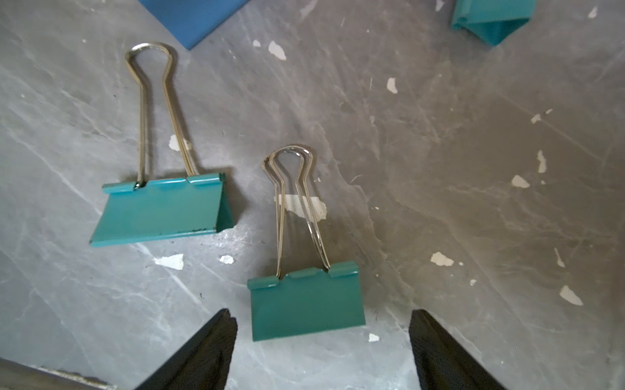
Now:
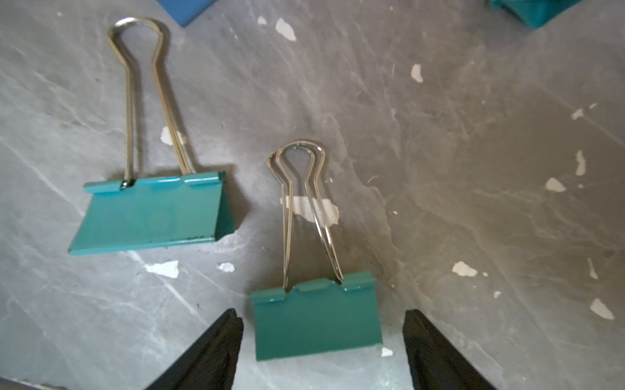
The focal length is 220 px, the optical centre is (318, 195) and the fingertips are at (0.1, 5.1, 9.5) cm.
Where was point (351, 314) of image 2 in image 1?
[337, 298]
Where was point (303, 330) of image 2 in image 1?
[294, 312]
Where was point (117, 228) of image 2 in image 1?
[132, 223]
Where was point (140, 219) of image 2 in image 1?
[150, 215]
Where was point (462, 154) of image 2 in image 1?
[434, 155]
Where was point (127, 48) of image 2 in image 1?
[141, 68]
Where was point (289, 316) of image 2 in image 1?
[282, 300]
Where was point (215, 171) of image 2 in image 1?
[216, 172]
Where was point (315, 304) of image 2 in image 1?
[305, 289]
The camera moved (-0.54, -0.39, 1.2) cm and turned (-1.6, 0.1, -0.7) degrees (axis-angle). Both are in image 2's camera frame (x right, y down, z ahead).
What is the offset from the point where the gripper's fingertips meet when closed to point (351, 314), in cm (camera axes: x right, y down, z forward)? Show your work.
Match in image 1: (337, 298)
Lens distortion: small
Corrected for the turn = (337, 298) rotated by (1.6, -0.1, 0.7) degrees = (335, 291)
Shift in y = 291 - 314 = -23 px
Pixels from centre = 291 - 195 = 96 px
Depth = (focal length * move down - pixels from centre * move ahead) / shift = (220 * (-0.39) - 96 * 1.2) / (-23) = (-85.8 - 115.2) / (-23) = -201 / (-23) = 8.7 cm
Right of the camera ≈ 1.3 cm
Down from the camera ≈ 4.4 cm
From the fingertips = (right, down, depth) - fingertips = (1.3, 4.4, 8.7) - (0.1, 5.1, 9.5) = (1.2, -0.7, -0.8) cm
Between the fingers? yes
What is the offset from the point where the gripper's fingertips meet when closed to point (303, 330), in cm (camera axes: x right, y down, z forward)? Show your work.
Match in image 1: (294, 312)
Lens distortion: small
Corrected for the turn = (294, 312) rotated by (1.6, -0.1, 0.7) degrees = (293, 304)
Shift in y = 304 - 330 = -26 px
Pixels from centre = 304 - 195 = 109 px
Depth = (focal length * move down - pixels from centre * move ahead) / shift = (220 * (-0.39) - 109 * 1.2) / (-26) = (-85.8 - 130.8) / (-26) = -216.6 / (-26) = 8.3 cm
Right of the camera ≈ -0.6 cm
Down from the camera ≈ 4.8 cm
From the fingertips = (right, down, depth) - fingertips = (-0.6, 4.8, 8.3) - (0.1, 5.1, 9.5) = (-0.7, -0.3, -1.2) cm
Between the fingers? yes
